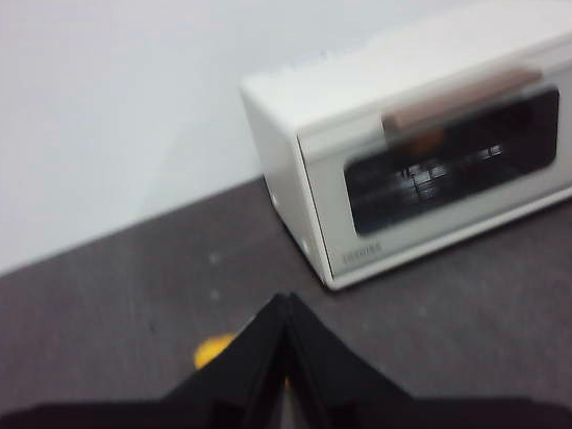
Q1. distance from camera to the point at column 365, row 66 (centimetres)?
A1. roughly 47.7 cm

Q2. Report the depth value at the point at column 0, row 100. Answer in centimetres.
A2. roughly 62.0 cm

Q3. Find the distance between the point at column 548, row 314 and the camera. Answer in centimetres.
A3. roughly 41.3 cm

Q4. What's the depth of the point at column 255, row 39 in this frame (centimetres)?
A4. roughly 69.9 cm

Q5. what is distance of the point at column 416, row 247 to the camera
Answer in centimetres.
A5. roughly 47.9 cm

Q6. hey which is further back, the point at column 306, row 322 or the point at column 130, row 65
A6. the point at column 130, row 65

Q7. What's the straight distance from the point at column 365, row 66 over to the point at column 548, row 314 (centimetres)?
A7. roughly 28.7 cm

